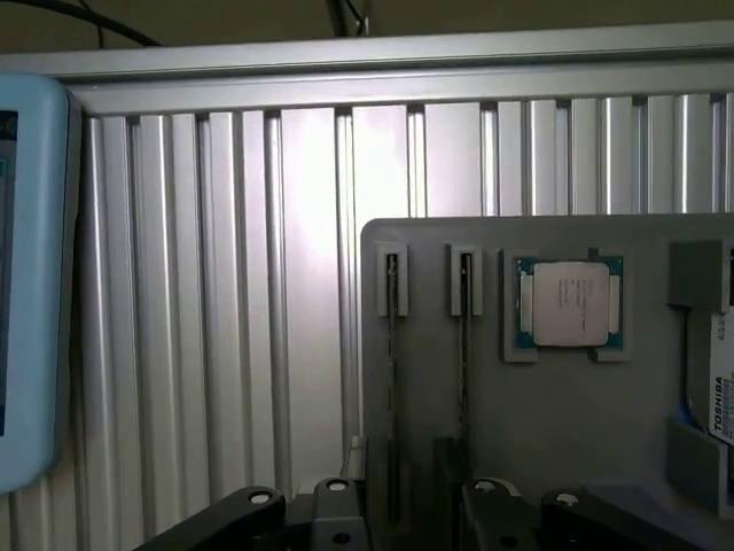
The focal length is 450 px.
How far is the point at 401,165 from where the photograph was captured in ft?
0.818

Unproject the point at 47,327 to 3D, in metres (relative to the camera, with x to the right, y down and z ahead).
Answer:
(-0.162, 0.024, 0.227)

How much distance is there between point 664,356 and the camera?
0.235 meters

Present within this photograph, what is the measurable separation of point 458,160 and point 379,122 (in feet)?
0.159

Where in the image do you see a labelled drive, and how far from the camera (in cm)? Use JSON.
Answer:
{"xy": [720, 389], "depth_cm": 20.4}

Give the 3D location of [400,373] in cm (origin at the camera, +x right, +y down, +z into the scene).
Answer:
(1.9, 5.0, 24.3)

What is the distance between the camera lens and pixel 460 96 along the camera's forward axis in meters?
0.246

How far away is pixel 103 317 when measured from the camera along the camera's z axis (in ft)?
0.853

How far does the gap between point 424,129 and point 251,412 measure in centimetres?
18.8

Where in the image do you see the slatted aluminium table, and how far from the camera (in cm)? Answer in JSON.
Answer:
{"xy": [299, 288], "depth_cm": 25.5}

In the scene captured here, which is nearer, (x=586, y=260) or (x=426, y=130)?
(x=586, y=260)

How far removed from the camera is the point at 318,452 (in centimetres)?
25.7

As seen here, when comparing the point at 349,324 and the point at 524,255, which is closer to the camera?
the point at 524,255

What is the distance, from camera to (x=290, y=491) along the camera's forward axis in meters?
0.260

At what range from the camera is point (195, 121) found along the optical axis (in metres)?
0.255

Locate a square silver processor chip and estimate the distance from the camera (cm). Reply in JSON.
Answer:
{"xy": [568, 302], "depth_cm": 22.4}

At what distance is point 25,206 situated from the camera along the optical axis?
22.4cm

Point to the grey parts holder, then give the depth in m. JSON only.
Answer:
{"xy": [572, 436], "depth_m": 0.240}

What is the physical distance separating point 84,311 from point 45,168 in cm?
8.3

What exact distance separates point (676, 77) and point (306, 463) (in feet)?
0.963
